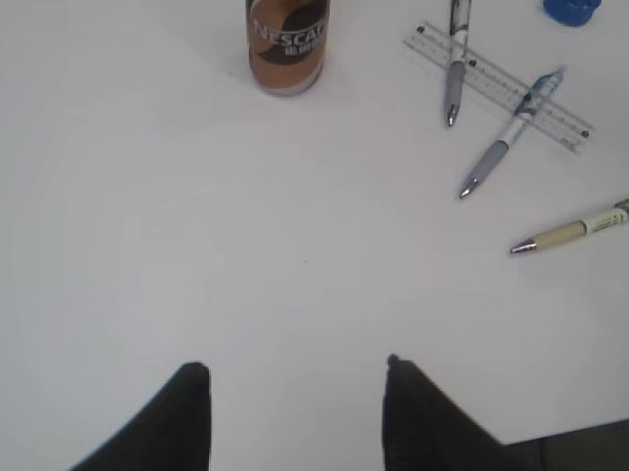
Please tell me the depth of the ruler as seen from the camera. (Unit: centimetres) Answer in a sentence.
The ruler is at a depth of 46 cm.
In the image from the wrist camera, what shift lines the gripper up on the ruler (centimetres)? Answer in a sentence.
To aim the arm at the ruler, jog it 11 cm right and 7 cm up.
